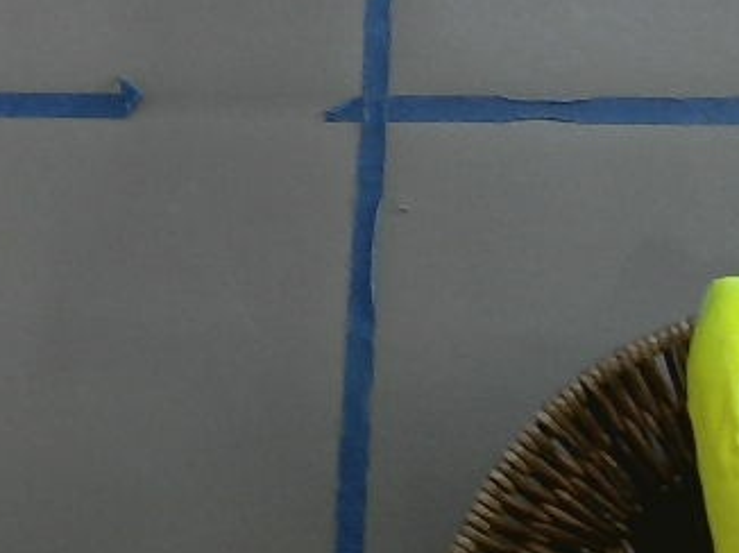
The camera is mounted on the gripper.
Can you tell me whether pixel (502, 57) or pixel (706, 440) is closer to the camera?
Pixel (706, 440)

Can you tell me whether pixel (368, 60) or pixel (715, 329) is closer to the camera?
Pixel (715, 329)

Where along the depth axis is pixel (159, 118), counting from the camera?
0.381 m

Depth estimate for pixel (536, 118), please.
0.372 m

